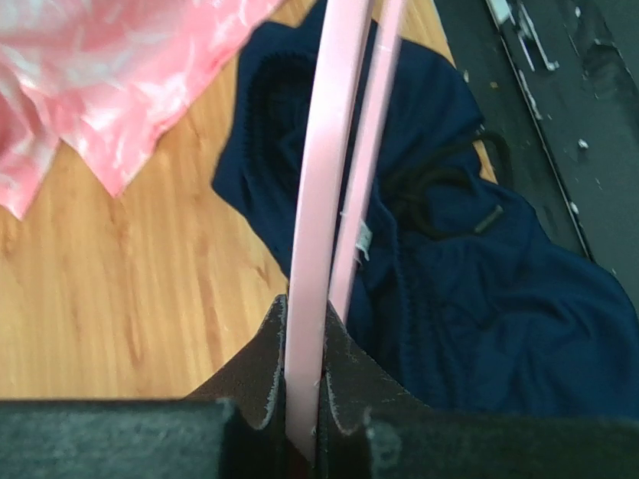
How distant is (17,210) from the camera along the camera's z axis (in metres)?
0.598

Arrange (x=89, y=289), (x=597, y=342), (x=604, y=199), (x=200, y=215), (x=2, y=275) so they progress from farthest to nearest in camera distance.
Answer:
(x=2, y=275) → (x=89, y=289) → (x=200, y=215) → (x=604, y=199) → (x=597, y=342)

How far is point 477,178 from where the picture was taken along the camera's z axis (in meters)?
0.350

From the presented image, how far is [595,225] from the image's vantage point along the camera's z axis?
1.076 ft

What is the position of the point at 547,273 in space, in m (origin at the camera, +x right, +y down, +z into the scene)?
(0.148, 0.022, 0.326)

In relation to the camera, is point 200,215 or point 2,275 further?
point 2,275

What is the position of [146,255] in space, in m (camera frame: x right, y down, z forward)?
(-0.175, 0.017, 0.495)

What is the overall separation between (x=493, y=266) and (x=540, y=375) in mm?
75

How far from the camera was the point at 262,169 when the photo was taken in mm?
364

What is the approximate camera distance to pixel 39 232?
0.577 metres

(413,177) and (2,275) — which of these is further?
(2,275)

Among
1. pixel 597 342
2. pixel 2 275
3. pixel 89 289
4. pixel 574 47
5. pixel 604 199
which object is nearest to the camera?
pixel 597 342

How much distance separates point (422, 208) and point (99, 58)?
40.7 cm

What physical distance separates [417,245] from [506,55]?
0.171 meters

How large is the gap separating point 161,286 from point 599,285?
0.369 m

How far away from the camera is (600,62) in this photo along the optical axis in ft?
1.126

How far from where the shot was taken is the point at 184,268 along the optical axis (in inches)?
18.56

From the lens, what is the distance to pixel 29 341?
0.550 m

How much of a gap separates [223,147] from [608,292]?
1.093 ft

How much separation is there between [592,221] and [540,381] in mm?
115

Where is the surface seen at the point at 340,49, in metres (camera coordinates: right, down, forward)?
(0.003, -0.032, 0.085)

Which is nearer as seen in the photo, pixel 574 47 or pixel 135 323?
pixel 574 47

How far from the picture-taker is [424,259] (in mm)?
328
